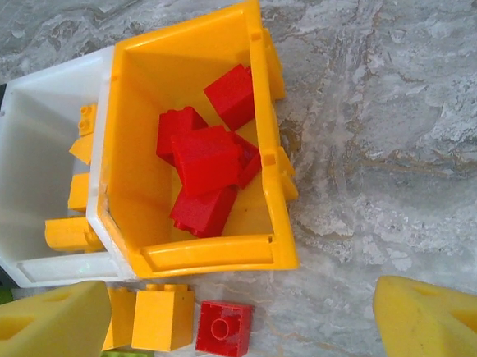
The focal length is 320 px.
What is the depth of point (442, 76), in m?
0.237
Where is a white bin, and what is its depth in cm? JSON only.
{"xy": [31, 164], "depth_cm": 29.1}
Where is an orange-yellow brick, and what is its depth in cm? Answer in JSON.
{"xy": [163, 316], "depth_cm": 22.2}
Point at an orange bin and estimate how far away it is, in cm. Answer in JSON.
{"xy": [213, 255], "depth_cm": 21.3}
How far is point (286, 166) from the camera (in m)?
0.196
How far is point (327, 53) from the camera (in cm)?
27.7
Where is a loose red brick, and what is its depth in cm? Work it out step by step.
Location: (222, 328)
Edges: (199, 326), (249, 332)
Span in the image = sqrt((249 - 199)**2 + (332 - 326)**2) = 50 px
Actual span ~ 3.5 cm
Distance from the camera = focal length * actual span / span in the image = 320 * 3.5 / 50 = 22.4 cm
